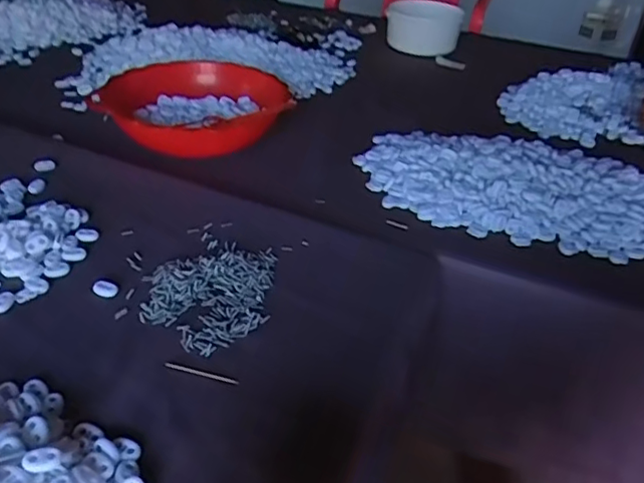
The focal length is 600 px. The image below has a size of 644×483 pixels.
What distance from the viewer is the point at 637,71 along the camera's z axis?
1.08 m

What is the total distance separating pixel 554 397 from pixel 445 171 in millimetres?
290

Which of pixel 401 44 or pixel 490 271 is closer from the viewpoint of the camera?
pixel 490 271

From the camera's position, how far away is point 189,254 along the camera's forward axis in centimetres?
59.5

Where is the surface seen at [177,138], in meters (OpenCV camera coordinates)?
(-0.173, -0.123, 0.718)

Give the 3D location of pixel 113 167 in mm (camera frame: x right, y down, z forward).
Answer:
(-251, -89, 726)

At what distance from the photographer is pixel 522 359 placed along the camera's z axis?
2.031ft

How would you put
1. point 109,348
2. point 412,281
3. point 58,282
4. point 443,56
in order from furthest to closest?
1. point 443,56
2. point 412,281
3. point 58,282
4. point 109,348

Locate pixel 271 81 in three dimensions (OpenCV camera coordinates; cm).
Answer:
(-7.0, -22.1, 83.3)

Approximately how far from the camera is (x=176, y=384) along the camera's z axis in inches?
18.23

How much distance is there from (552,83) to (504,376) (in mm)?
560

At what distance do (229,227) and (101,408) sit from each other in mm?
255

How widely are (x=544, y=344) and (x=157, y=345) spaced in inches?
14.74

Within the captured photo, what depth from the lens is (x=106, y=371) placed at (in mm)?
465

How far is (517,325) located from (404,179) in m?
0.23

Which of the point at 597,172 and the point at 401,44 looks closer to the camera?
the point at 597,172

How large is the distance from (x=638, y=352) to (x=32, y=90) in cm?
90.4

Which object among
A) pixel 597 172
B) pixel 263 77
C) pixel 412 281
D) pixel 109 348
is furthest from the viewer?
pixel 263 77

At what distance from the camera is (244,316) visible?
53.1 centimetres

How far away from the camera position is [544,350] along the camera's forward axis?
1.991 ft

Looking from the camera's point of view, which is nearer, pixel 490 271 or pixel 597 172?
pixel 490 271

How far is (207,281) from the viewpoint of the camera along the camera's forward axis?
1.834ft

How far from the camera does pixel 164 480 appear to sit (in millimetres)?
399
